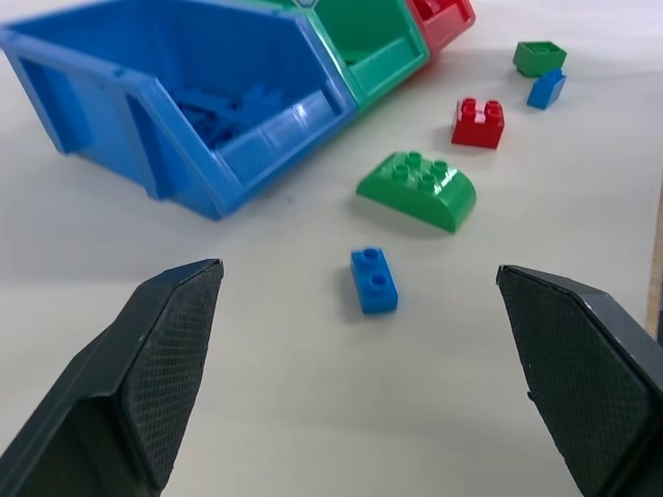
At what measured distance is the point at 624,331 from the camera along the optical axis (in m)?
0.066

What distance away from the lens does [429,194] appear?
225 mm

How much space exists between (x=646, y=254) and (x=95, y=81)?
307mm

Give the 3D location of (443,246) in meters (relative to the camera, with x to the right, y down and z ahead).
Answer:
(0.063, -0.001, 0.227)

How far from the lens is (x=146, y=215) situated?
0.253m

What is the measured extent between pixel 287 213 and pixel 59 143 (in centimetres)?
16.2

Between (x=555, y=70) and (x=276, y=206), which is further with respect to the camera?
(x=555, y=70)

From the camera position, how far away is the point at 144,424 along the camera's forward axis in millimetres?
62

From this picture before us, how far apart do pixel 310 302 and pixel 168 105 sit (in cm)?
11.7

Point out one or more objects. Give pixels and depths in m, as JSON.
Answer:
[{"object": "small blue block", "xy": [372, 280], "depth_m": 0.190}]

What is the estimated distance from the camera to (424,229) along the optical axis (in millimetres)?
238

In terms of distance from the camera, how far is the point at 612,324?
6.7cm

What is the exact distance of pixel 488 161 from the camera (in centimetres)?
28.9

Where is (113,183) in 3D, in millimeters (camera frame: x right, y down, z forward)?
(-149, -45, 279)

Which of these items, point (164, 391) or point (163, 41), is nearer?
point (164, 391)

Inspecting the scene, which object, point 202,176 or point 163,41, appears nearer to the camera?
point 202,176

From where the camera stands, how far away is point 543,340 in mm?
80

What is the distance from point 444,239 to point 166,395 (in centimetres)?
19.0
